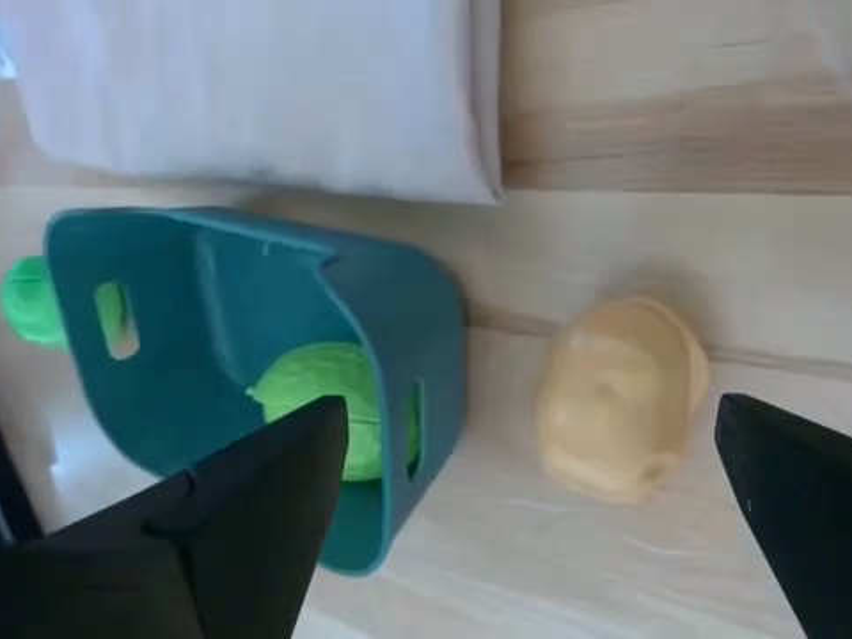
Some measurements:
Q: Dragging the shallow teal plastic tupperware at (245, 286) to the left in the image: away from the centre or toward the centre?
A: away from the centre
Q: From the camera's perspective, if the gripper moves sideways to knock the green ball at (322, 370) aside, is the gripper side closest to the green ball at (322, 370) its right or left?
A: left
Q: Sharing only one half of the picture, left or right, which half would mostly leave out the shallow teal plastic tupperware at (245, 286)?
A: right
